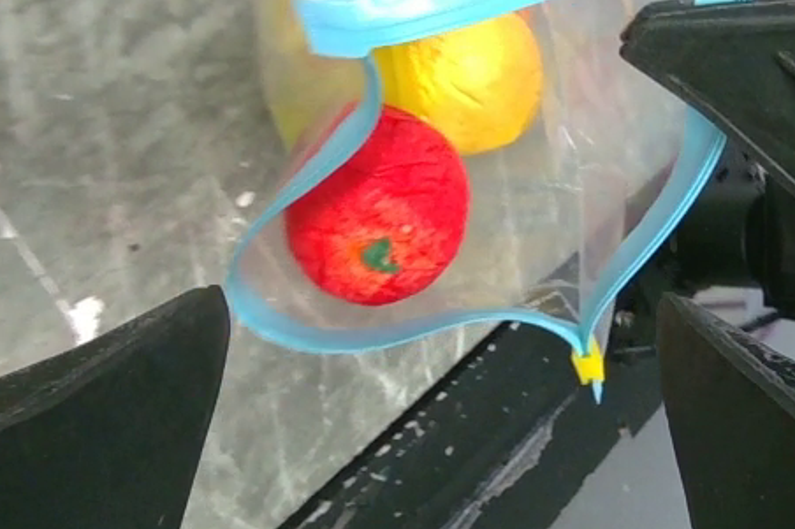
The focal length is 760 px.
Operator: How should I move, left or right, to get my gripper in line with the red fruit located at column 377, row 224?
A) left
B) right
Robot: A) left
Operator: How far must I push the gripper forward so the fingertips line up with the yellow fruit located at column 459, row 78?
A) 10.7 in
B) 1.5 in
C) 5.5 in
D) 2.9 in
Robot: C) 5.5 in
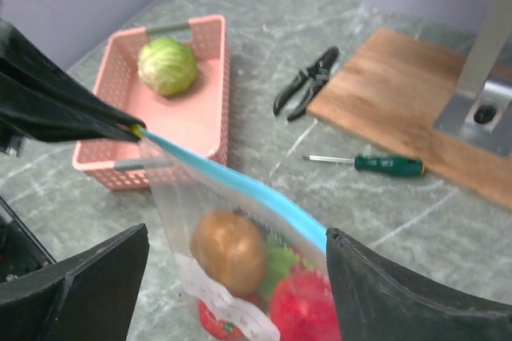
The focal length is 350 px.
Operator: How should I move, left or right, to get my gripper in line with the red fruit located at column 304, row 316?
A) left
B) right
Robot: B) right
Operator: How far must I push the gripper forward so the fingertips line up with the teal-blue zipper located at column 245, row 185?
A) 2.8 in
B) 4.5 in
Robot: A) 2.8 in
